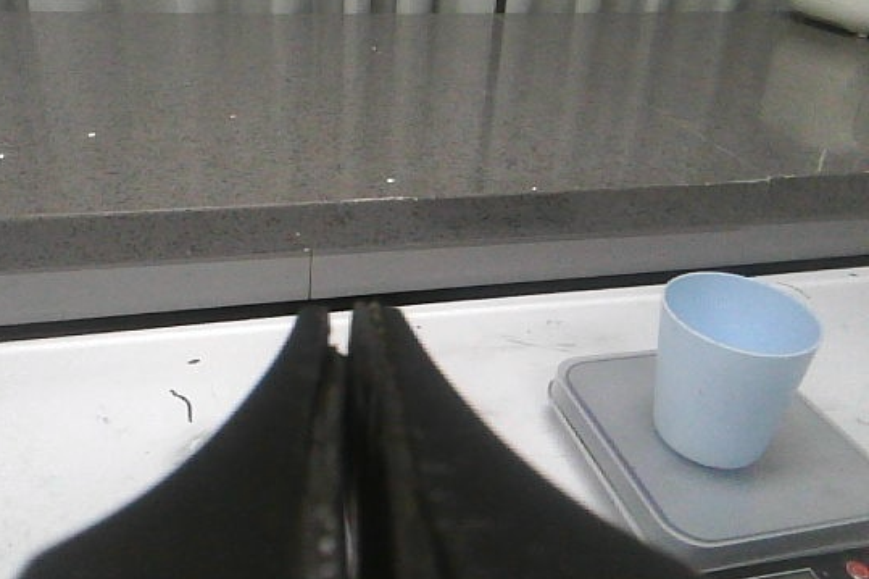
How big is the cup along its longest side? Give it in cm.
10.3
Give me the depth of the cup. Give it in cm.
39.7
